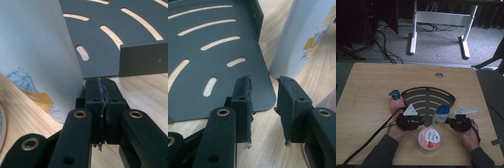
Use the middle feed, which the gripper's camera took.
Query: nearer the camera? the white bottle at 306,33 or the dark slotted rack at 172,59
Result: white bottle
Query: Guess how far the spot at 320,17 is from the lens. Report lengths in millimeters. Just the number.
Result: 114
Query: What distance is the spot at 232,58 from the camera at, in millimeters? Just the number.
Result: 187
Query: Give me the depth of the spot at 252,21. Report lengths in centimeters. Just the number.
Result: 22.7
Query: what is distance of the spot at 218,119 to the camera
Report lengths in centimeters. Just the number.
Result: 6.6
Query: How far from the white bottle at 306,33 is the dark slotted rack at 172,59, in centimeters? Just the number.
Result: 14.4
